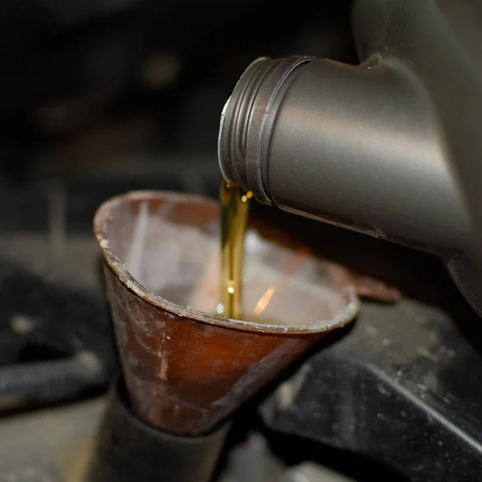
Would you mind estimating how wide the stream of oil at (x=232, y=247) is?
0.3 inches.
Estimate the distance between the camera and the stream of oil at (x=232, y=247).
12.2 inches.
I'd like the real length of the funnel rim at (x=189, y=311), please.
3.3 inches.
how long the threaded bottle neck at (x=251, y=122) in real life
1.6 inches.
